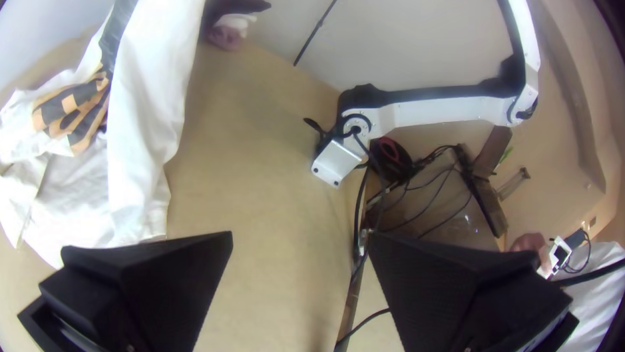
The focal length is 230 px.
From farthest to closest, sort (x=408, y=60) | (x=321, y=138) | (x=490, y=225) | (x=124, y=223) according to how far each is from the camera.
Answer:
1. (x=408, y=60)
2. (x=490, y=225)
3. (x=321, y=138)
4. (x=124, y=223)

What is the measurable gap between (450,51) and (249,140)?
1.392 m

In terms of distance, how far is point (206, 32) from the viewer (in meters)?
0.405

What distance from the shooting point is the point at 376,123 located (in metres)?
0.305

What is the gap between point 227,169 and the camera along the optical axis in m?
0.290

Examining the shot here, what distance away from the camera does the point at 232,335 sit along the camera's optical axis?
0.181 metres

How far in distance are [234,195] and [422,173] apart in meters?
0.726

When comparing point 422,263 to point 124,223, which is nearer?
point 422,263

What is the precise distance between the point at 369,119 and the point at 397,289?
0.259m

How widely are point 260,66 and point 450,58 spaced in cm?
126.0

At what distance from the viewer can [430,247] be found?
68 millimetres

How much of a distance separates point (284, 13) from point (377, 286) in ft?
4.851

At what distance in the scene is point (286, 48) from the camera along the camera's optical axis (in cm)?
130.0

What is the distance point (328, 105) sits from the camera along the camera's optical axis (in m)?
0.522

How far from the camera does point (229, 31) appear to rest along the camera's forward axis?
1.469 feet

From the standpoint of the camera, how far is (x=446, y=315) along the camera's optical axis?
0.049 metres

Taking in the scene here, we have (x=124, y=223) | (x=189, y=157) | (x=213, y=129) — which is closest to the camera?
(x=124, y=223)

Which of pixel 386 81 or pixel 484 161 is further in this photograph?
pixel 386 81

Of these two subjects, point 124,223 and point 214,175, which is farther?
point 214,175

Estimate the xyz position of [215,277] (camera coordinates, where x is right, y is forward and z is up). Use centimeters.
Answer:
(-4.1, 8.5, -4.3)

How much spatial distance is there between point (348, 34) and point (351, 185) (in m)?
1.077

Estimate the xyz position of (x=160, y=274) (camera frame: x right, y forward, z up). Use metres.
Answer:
(-0.041, 0.049, -0.027)

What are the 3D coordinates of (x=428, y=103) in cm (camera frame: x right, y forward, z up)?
(16.1, 27.8, 9.9)
